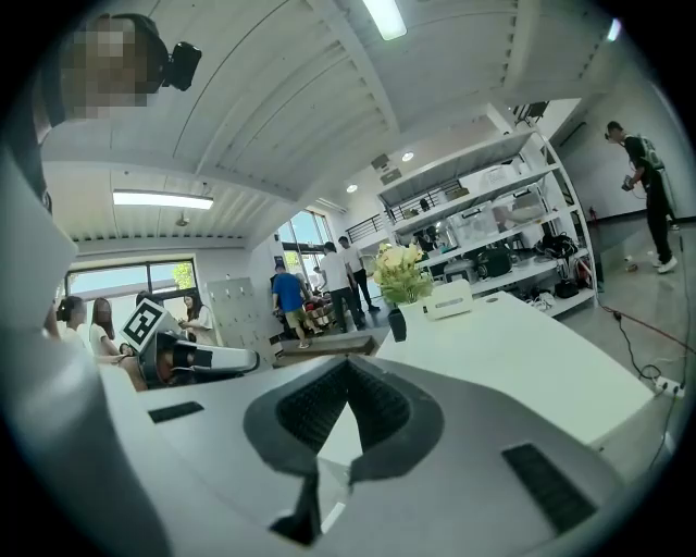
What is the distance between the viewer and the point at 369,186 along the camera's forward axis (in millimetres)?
6339

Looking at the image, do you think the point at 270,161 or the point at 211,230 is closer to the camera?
the point at 270,161

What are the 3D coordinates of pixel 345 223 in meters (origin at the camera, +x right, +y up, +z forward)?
(-0.113, 2.397, 7.200)

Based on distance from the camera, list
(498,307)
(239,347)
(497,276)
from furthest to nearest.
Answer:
(239,347)
(497,276)
(498,307)

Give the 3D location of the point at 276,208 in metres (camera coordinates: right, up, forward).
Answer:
(-1.326, 1.276, 2.797)

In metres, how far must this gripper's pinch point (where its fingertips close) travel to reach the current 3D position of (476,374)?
0.380

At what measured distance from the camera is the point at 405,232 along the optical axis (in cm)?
187.8

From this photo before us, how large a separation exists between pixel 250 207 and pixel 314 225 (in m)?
3.529

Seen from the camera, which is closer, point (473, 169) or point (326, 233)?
point (473, 169)

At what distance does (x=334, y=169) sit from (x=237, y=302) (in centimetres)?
279.3

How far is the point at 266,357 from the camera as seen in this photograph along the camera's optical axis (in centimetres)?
280.6

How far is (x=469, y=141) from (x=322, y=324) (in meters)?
7.325

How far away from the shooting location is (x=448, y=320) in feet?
2.036

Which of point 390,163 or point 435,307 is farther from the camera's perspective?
point 390,163

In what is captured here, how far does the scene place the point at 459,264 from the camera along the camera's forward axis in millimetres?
1424

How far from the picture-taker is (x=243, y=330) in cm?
259.4

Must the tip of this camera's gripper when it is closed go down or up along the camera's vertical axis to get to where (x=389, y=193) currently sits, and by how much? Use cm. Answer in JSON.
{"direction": "up", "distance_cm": 94.7}

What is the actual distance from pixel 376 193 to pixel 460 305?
1.351 m

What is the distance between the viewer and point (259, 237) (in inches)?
128.18

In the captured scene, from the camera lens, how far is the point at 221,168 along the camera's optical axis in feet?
4.836

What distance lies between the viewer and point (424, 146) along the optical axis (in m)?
4.740

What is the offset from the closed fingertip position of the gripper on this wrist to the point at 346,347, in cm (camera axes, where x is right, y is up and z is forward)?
(-1.3, -94.6, 209.2)

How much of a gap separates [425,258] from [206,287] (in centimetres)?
321.2

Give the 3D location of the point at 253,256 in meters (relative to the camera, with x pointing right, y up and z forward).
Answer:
(-2.283, 0.497, 3.662)

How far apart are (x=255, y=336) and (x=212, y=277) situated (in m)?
1.466

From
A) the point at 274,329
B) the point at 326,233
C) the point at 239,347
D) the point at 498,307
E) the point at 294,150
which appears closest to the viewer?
the point at 498,307

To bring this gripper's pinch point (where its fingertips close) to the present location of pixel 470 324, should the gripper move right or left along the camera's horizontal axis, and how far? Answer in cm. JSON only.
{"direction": "right", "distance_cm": 45.6}
